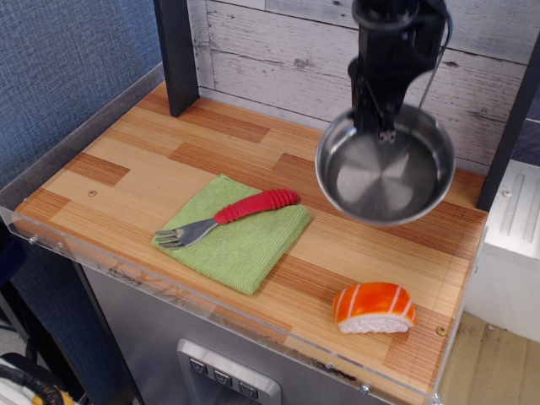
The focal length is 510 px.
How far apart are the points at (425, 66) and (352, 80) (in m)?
0.061
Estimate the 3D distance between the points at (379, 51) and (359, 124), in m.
0.066
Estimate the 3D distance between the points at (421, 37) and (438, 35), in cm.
1.0
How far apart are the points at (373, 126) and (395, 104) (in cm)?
6.2
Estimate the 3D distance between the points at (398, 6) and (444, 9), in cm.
3.3
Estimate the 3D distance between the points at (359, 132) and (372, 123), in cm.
1.2
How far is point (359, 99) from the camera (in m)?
0.359
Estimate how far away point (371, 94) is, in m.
0.353
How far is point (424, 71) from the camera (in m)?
0.341
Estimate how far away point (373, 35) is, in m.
0.315
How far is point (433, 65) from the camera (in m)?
0.339
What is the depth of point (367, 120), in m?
0.384
